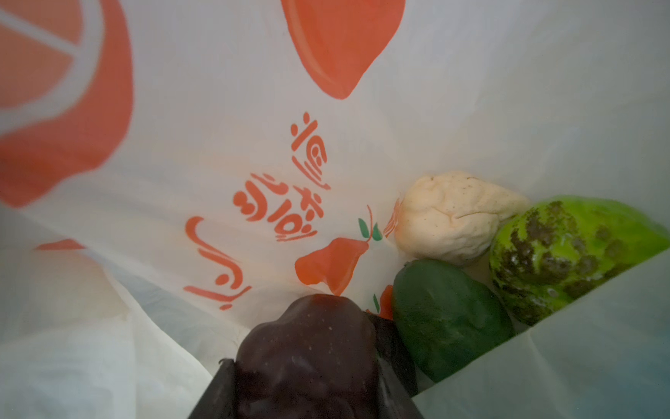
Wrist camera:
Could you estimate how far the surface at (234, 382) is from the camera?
Around 77 millimetres.
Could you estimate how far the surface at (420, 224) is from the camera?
Around 176 millimetres.
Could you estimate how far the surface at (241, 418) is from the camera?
Around 62 millimetres.
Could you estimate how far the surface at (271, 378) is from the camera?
Around 74 millimetres.
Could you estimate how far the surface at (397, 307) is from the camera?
Around 170 millimetres.
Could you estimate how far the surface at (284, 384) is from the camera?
Around 73 millimetres.
